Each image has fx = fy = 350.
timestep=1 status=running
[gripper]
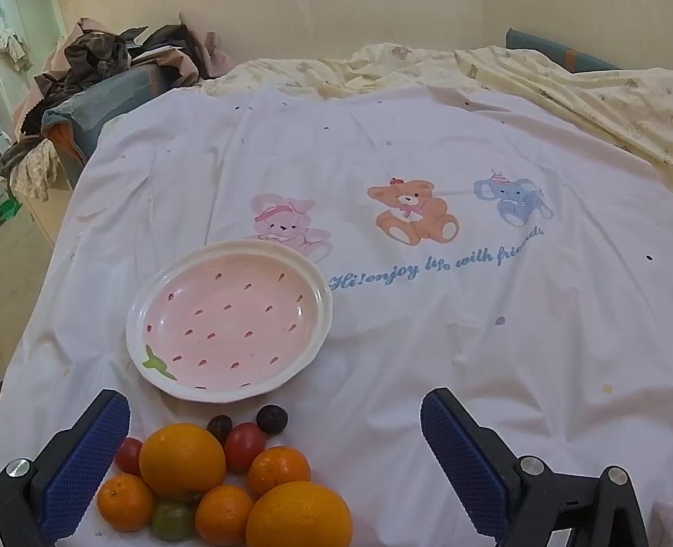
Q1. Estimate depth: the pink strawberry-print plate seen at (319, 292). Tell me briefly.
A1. Estimated at 13.5 in.

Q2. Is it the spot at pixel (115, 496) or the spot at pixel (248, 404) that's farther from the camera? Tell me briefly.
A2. The spot at pixel (248, 404) sits farther back.

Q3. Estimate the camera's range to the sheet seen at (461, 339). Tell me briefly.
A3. Close to 12.0 in.

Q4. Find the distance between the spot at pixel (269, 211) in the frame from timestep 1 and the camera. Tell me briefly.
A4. 18.6 in or so.

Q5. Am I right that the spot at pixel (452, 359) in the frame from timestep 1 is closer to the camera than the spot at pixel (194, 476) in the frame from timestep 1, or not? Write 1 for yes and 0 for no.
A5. 0

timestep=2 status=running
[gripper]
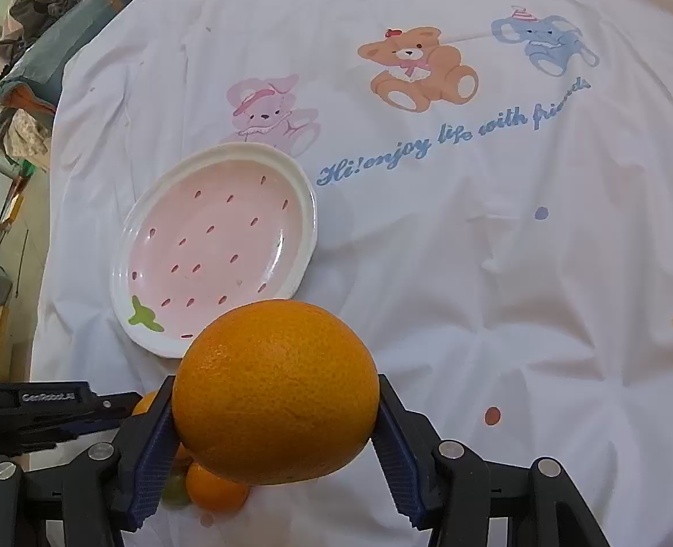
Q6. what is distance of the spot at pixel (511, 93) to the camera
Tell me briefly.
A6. Its depth is about 10.2 in.

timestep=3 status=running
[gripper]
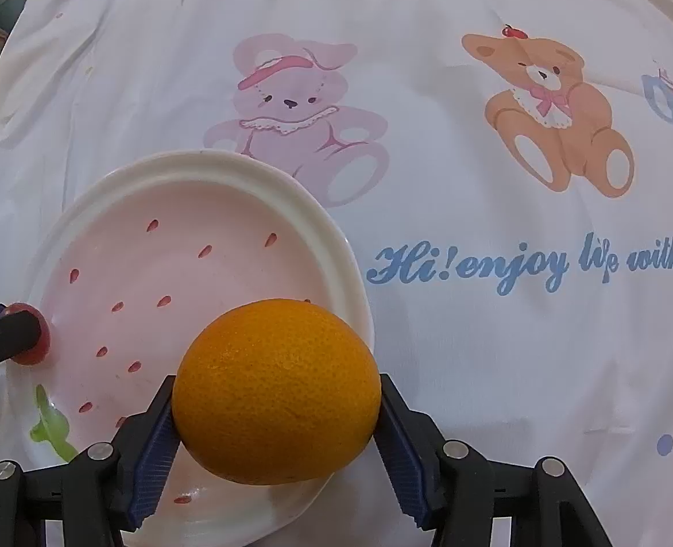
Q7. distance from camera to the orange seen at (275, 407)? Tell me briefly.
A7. Approximately 3.1 in.

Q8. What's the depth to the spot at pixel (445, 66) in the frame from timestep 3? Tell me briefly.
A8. Estimated at 7.5 in.

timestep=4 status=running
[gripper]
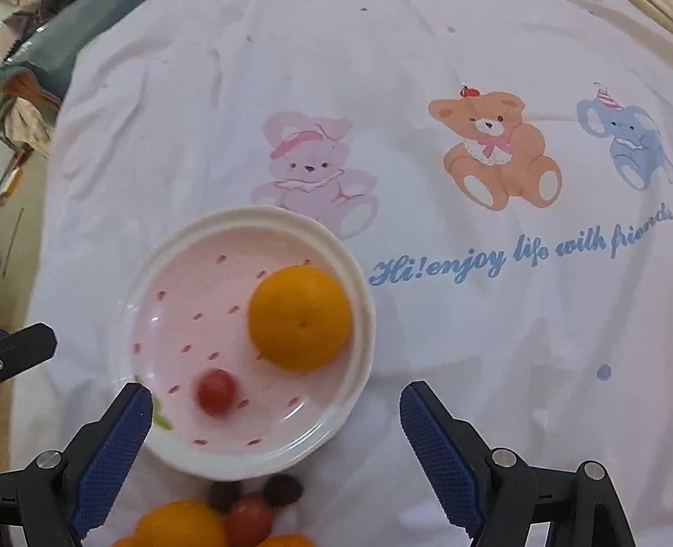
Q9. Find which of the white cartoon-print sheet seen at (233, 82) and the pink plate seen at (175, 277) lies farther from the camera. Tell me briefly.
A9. The white cartoon-print sheet is further.

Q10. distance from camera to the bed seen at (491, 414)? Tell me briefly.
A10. 7.4 in from the camera.

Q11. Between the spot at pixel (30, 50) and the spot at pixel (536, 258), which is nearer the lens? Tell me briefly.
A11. That's the spot at pixel (536, 258).

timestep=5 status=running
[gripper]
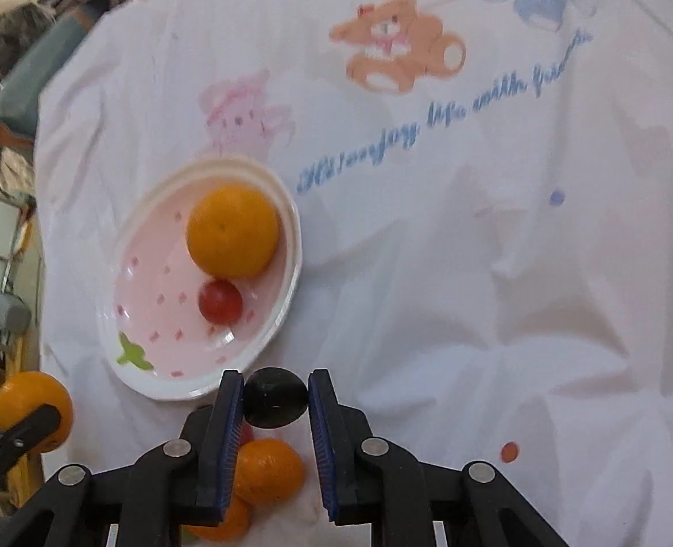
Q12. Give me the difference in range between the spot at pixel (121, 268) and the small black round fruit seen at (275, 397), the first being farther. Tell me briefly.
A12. Estimated 6.6 in.

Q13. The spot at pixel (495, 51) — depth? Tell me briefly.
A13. 8.6 in, roughly.

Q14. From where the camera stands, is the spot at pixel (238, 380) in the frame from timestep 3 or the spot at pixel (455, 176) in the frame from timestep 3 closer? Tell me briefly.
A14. The spot at pixel (238, 380) in the frame from timestep 3 is closer.

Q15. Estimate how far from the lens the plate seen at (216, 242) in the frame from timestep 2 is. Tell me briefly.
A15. I'd say 11.7 in.

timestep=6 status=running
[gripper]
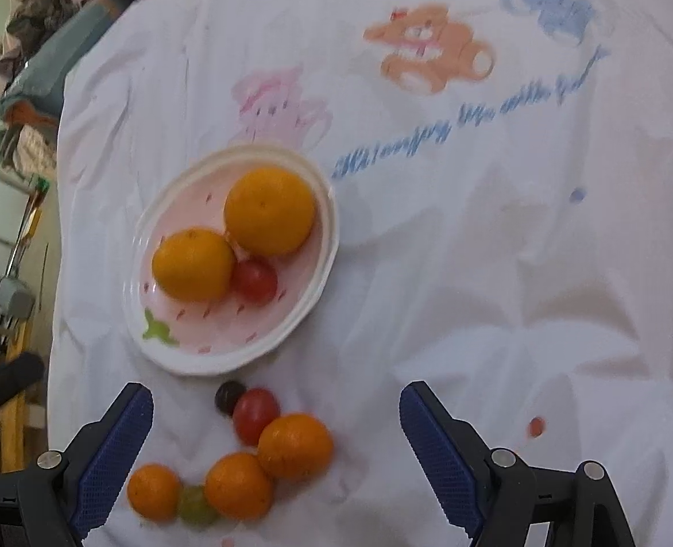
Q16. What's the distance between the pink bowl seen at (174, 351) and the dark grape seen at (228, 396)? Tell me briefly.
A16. It's about 2.2 in.

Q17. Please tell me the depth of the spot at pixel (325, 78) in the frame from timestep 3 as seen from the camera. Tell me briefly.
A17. 7.9 in or so.

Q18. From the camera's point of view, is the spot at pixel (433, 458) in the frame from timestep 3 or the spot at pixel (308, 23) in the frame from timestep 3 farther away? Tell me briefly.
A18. I'd go with the spot at pixel (308, 23) in the frame from timestep 3.

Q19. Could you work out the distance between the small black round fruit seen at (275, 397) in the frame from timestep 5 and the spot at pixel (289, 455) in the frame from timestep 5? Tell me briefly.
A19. Roughly 3.4 in.

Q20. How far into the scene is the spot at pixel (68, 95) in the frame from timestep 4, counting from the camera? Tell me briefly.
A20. Its depth is about 13.4 in.

